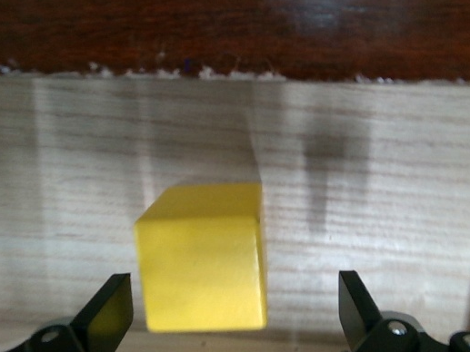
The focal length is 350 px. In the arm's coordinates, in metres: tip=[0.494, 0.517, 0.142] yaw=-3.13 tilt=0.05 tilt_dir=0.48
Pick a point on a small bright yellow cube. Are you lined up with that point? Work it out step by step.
Small bright yellow cube: pixel (205, 255)
Where the gripper would land: (235, 277)
Gap right in the picture ≈ -0.008 m
Gap up in the picture ≈ 0.026 m
Picture right, in the arm's axes = (cos(yaw), sin(yaw)) = (cos(-3.13), sin(-3.13)) = (-1.000, -0.012)
Picture up, in the arm's axes = (-sin(yaw), cos(yaw)) = (0.012, -1.000)
Move = gap right × picture right + gap up × picture up = -0.008 × (-1.000, -0.012) + 0.026 × (0.012, -1.000) = (0.008, -0.026) m
New position = tip + move = (0.494, 0.517) + (0.008, -0.026) = (0.502, 0.491) m
Length of the move = √(0.008² + (-0.026)²) = 0.027 m
Lined up (within 0.02 m)? 0.027 ≥ 0.02, so no
